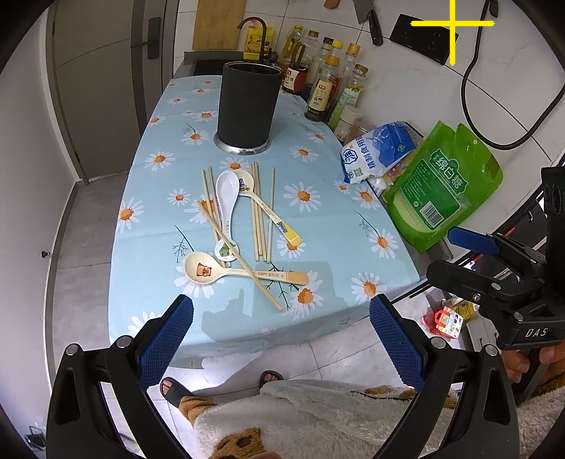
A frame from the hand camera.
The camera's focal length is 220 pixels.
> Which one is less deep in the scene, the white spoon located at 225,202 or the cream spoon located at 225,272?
The cream spoon is the nearer one.
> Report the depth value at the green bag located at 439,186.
Maybe 29.6 centimeters.
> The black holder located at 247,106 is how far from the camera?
That's 31.8 centimeters.
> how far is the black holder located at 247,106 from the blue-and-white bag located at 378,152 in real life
About 27.3 centimeters apart.
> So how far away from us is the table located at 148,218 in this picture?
Around 27.5 centimeters.
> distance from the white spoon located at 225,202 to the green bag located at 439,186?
Best guess: 35.2 centimeters.
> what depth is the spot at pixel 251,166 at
Close to 37.7 centimeters.
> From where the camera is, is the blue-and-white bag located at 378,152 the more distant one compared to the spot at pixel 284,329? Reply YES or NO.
YES
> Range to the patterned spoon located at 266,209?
31.7 centimeters or so.
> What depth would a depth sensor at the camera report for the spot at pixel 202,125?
The spot at pixel 202,125 sits about 43.4 centimeters away.
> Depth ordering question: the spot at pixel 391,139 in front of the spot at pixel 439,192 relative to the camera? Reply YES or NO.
NO
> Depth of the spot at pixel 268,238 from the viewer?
I'd estimate 30.3 centimeters.
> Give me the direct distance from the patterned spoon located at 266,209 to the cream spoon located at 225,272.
Looks like 11.2 centimeters.
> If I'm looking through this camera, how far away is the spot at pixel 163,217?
Its depth is about 28.2 centimeters.
